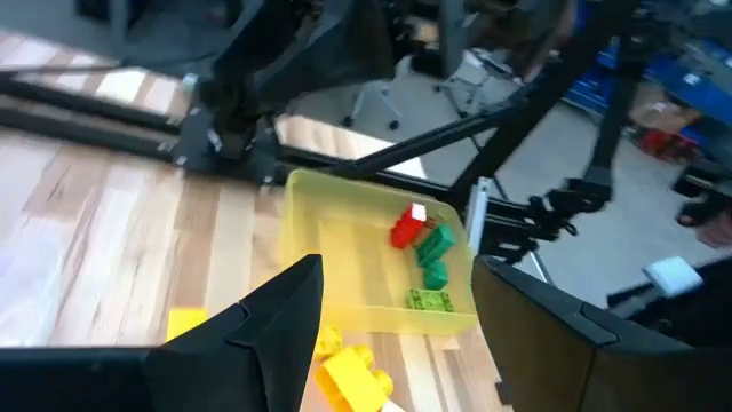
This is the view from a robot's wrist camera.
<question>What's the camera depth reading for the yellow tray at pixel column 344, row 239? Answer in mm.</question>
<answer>514</answer>
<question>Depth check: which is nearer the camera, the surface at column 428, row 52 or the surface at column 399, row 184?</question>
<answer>surface at column 428, row 52</answer>
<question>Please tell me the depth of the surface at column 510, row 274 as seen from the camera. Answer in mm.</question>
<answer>90</answer>
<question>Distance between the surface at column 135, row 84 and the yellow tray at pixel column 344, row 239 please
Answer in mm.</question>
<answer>382</answer>
